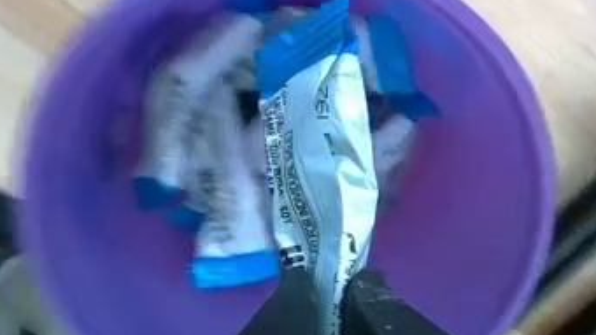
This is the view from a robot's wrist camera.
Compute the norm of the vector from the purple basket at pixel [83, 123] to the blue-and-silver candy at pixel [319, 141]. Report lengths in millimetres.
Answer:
88 mm
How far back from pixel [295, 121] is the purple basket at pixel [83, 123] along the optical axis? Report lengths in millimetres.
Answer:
54 mm
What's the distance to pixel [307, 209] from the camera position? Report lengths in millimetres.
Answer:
108 mm
